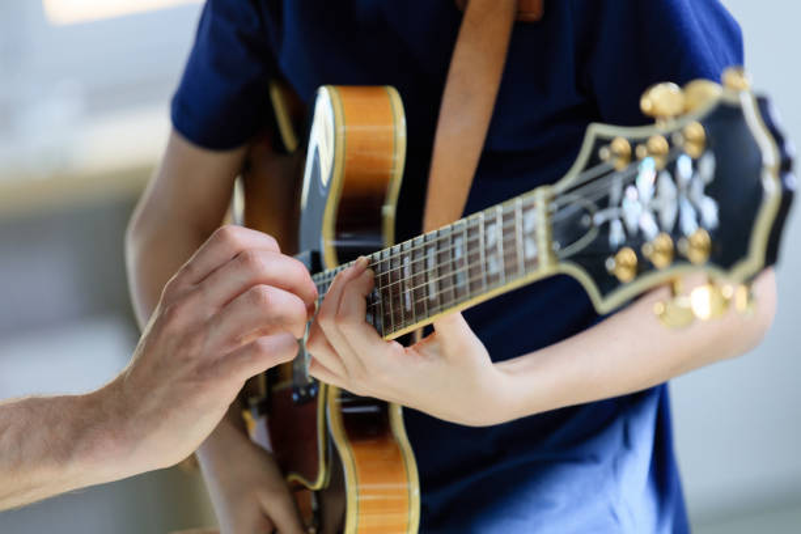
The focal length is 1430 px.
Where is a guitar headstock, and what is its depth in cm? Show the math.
Pixel: (677, 198)
Opposite edges: (569, 274), (776, 124)
Span in pixels = √((776 - 569)² + (274 - 124)²) = 256 px
Real span ≈ 18.0 cm
Depth = focal length · real span / span in pixels = 1430 · 18.0 / 256 = 100.5 cm
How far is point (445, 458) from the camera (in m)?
1.452
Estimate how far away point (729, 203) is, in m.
0.981
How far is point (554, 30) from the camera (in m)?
1.349
